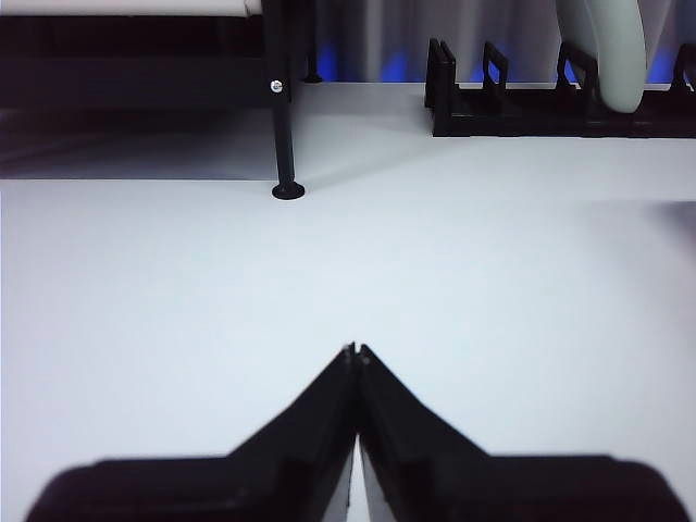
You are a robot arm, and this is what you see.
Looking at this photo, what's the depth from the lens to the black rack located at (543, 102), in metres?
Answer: 0.579
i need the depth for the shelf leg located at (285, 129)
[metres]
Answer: 0.397
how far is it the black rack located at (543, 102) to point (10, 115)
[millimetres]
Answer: 644
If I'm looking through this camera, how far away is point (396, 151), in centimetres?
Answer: 51.6
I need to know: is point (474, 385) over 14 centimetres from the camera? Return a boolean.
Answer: True
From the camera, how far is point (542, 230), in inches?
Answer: 15.3
